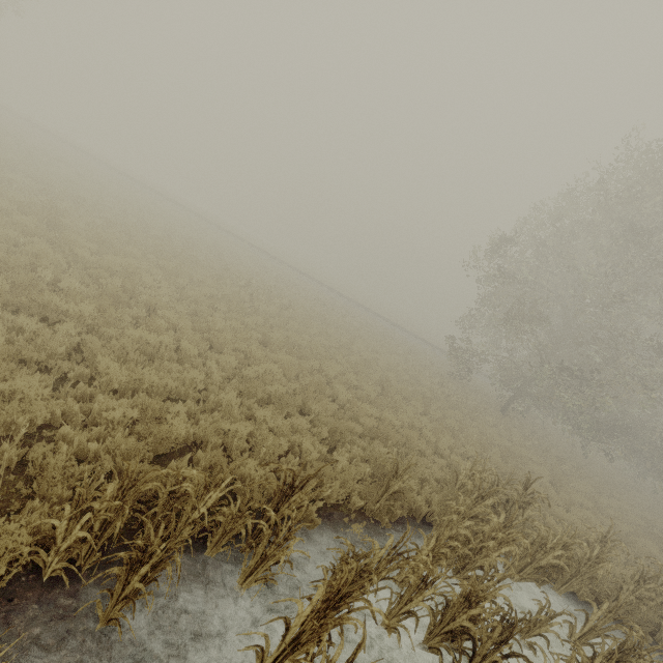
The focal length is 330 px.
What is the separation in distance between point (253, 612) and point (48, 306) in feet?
24.0

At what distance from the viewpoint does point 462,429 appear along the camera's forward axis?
15.2 metres

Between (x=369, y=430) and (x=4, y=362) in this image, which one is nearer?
(x=4, y=362)

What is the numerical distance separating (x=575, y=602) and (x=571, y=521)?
4.62m

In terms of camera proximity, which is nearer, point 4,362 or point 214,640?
point 214,640

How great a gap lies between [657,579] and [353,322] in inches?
786

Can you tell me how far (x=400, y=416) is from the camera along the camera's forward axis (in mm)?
11852

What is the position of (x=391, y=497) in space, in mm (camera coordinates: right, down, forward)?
(1349, 3766, 7508)

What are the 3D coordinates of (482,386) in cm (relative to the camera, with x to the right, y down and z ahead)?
(1389, 511, 3055)

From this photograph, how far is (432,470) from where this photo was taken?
31.6ft

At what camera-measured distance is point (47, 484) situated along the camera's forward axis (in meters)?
4.14

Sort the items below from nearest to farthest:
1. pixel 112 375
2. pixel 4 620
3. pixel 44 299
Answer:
1. pixel 4 620
2. pixel 112 375
3. pixel 44 299

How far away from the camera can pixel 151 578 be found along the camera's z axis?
3.49m

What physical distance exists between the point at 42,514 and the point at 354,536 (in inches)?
194

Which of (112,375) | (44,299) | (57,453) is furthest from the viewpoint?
(44,299)

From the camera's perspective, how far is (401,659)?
4.96 metres

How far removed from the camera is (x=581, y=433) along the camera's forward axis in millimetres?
20094

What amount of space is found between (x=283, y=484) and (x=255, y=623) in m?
1.78

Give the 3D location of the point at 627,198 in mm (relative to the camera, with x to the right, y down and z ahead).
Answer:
(14596, -6569, 16359)

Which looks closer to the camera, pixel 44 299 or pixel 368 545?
pixel 368 545

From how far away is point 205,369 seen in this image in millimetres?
8641

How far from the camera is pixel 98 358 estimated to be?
6207 mm
